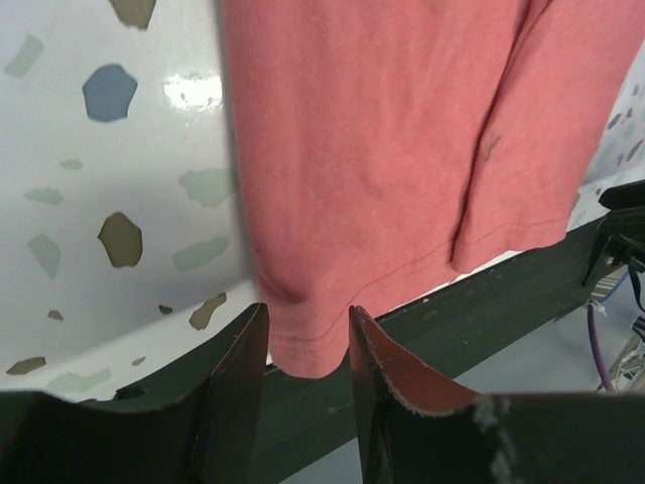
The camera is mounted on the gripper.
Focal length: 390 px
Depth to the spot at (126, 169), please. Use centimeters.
11.5 centimeters
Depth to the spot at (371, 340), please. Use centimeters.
10.3 centimeters
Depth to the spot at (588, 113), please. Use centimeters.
23.0 centimeters
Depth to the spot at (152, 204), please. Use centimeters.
12.4 centimeters
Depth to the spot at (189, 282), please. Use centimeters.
14.7 centimeters
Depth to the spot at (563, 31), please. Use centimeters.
18.4 centimeters
